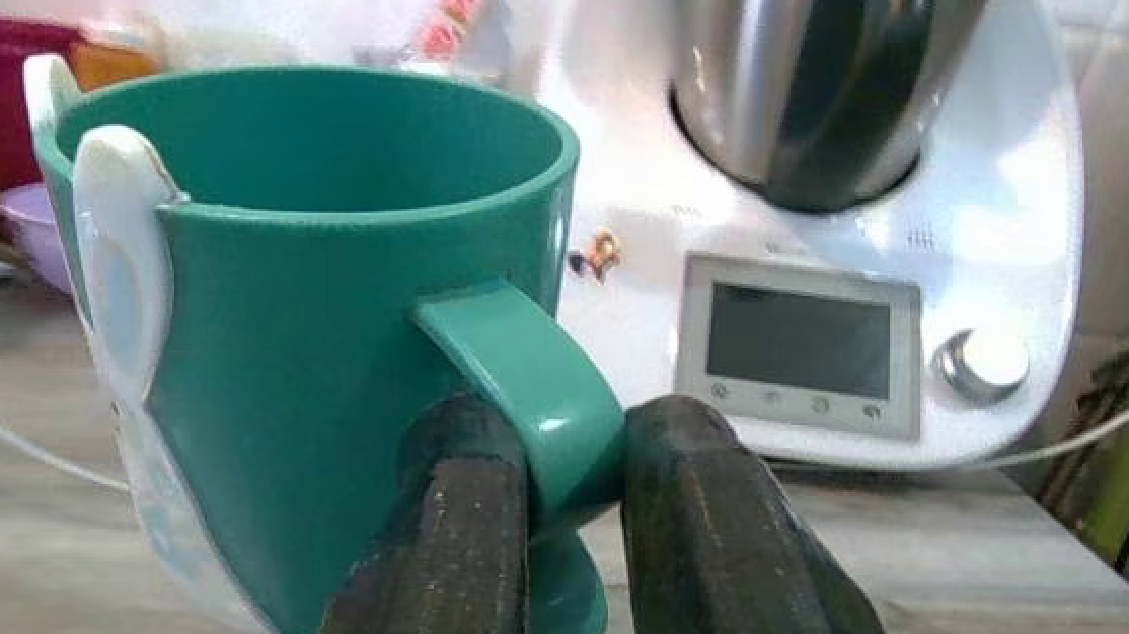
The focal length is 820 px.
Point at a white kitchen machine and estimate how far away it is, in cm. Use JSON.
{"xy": [830, 213], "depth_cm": 45.5}
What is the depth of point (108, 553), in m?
0.306
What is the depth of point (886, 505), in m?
0.418
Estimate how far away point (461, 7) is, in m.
0.612
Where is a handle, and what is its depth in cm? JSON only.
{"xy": [523, 361], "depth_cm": 9.9}
